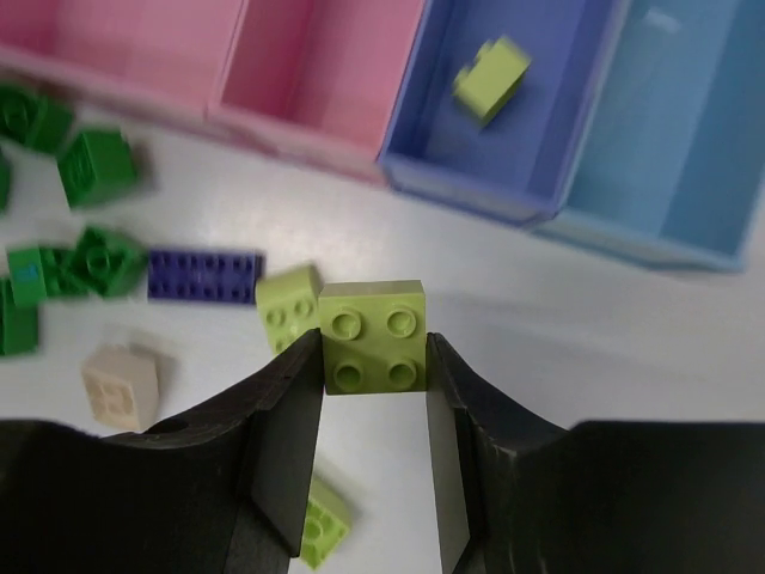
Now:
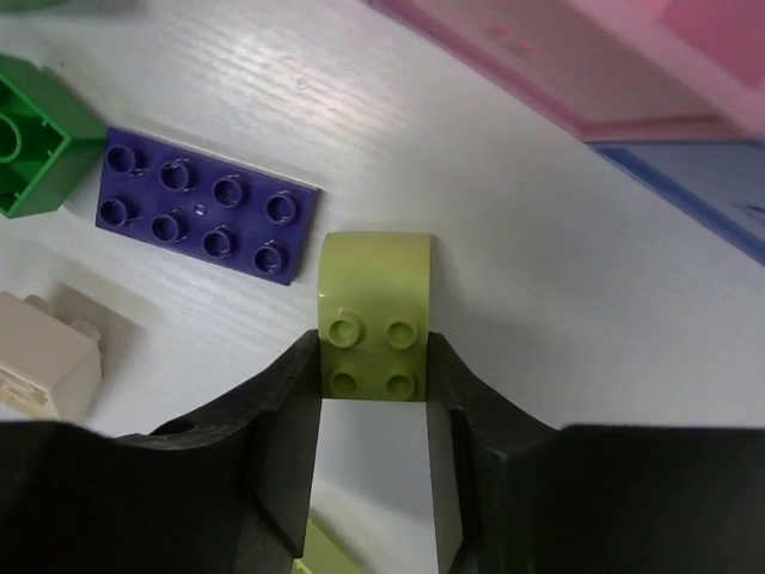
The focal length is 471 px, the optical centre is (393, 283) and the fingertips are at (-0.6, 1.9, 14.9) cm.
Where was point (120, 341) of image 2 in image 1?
[167, 368]
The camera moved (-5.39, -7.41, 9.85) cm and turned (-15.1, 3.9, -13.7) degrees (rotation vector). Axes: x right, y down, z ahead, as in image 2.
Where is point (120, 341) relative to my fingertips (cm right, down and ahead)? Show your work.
Same point in image 1: (167, 368)
Lens distortion: small
Corrected for the turn = (167, 368) rotated by (15.1, -3.9, 13.7) degrees = (126, 183)
Parallax in y = 183 − 341 = -158 px
Pixels from centre = 183 − 283 = -100 px
Depth = (focal length × move down − pixels from centre × move ahead) / parallax = (471 × (-7.41) − (-100) × 9.85) / (-158) = (-3490.11 − (-985)) / (-158) = -2505.11 / (-158) = 15.9 cm
Right of the camera ≈ -9.4 cm
Down from the camera ≈ 2.0 cm
From the fingertips = (right, down, depth) − fingertips = (-9.4, 2.0, 15.9) − (-0.6, 1.9, 14.9) = (-8.8, 0.1, 1.0) cm
Would closing now pinch that exact spot? no
